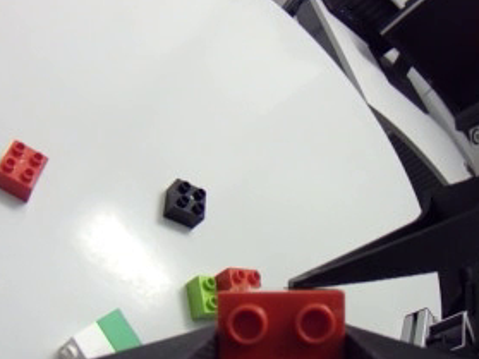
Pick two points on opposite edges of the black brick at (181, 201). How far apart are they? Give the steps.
Physical span ≈ 3.9 cm
Opposite edges: (165, 193), (205, 213)
Span in the image = √((205 - 165)² + (213 - 193)²) = 45 px
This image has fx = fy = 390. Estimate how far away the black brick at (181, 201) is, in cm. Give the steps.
Distance from the camera = focal length × physical span / span in the image = 390 × 3.9 / 45 = 33.8 cm
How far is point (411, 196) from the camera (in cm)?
82.2
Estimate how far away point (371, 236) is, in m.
0.589
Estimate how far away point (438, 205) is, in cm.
14.9
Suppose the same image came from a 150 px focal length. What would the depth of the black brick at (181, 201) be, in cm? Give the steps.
Distance from the camera = focal length × physical span / span in the image = 150 × 3.9 / 45 = 13.0 cm
